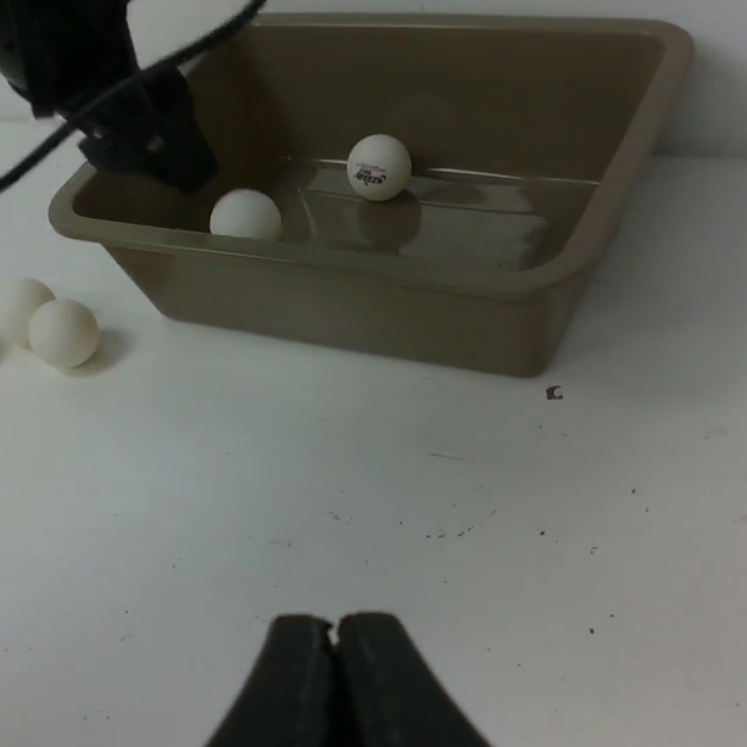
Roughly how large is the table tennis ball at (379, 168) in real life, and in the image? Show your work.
True size: about 4.0 cm
Opposite edges: (379, 134), (379, 200)
Size in the image = 200 - 134 = 66 px
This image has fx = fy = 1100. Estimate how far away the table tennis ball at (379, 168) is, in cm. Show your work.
Depth = focal length * true size / size in the image = 1100 * 4.0 / 66 = 66.7 cm
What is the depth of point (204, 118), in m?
0.710
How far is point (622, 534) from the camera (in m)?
0.487
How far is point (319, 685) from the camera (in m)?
0.097
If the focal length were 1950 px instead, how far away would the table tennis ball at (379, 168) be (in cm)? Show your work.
Depth = focal length * true size / size in the image = 1950 * 4.0 / 66 = 118.2 cm
